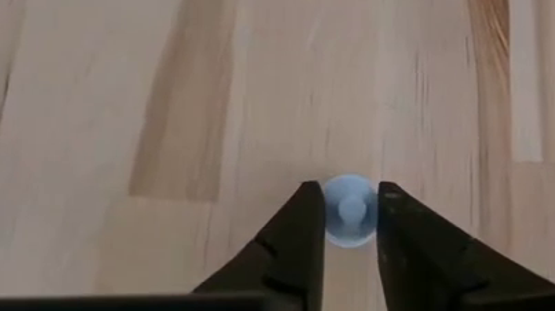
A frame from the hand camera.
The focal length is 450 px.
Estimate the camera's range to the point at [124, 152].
From where the picture was taken, the point at [124, 152] is about 15.7 centimeters away.
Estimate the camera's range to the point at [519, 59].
From where the picture was taken, the point at [519, 59] is about 14.1 centimeters away.
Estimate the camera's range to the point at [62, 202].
From where the picture was taken, the point at [62, 202] is about 15.8 centimeters away.
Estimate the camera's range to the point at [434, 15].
From where the picture was taken, the point at [434, 15] is about 14.7 centimeters away.
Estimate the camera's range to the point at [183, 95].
From where the picture was taken, the point at [183, 95] is about 15.6 centimeters away.
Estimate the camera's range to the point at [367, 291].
From where the picture was taken, the point at [367, 291] is about 14.0 centimeters away.
